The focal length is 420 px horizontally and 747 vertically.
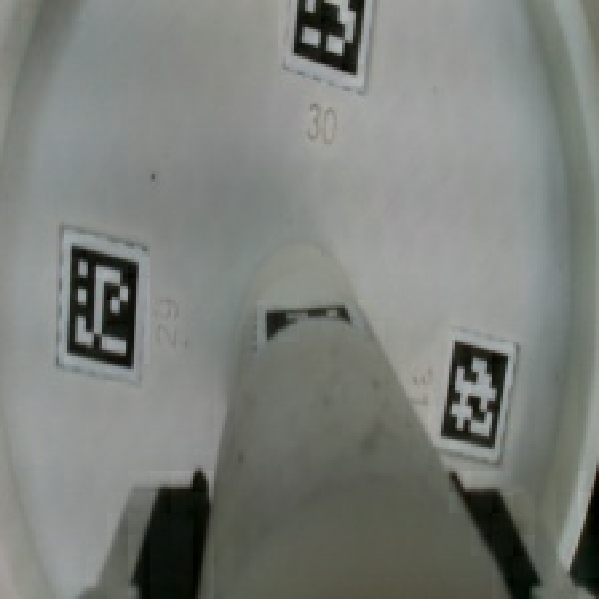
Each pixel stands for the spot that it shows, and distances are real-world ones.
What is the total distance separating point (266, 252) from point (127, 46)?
5.3 cm

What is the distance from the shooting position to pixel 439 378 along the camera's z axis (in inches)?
5.84

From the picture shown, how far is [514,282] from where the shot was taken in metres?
0.15

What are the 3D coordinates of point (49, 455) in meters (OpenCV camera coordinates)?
(-0.083, 0.030, 0.138)

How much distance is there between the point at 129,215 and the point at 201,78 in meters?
0.03

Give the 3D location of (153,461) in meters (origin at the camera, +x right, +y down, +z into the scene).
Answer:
(-0.050, 0.032, 0.142)

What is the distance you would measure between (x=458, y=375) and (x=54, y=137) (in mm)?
137

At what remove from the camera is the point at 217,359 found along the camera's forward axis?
0.459ft

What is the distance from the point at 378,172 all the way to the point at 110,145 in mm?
83

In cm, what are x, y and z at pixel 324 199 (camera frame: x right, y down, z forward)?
(0.7, -1.7, 13.6)

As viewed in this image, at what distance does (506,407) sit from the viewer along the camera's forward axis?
0.499 feet

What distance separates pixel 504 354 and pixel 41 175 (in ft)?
0.50

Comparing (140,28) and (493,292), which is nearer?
(140,28)

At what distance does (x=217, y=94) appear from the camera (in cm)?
12.9

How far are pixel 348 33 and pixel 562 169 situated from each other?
0.249 ft

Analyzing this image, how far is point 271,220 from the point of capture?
13.6 centimetres

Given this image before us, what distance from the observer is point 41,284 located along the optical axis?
13.1 centimetres

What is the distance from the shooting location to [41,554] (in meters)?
0.14

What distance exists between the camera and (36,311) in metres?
0.13
